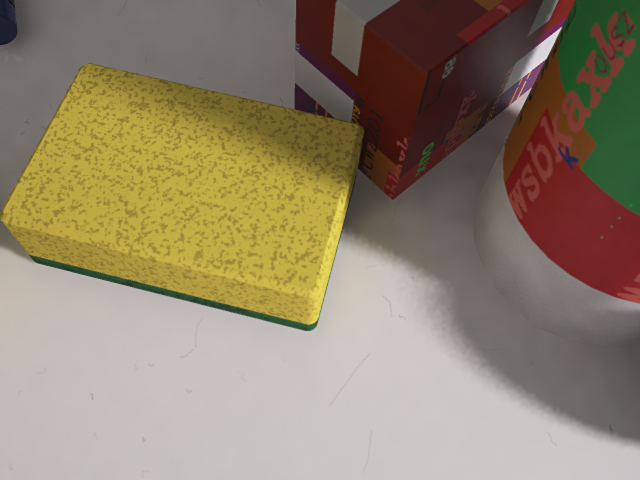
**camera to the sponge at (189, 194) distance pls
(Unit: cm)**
22

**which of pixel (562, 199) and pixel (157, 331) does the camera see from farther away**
pixel (157, 331)

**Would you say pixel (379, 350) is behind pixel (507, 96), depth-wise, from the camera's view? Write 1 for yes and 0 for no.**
0

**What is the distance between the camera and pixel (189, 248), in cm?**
21

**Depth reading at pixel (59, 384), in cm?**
22

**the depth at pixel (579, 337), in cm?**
23

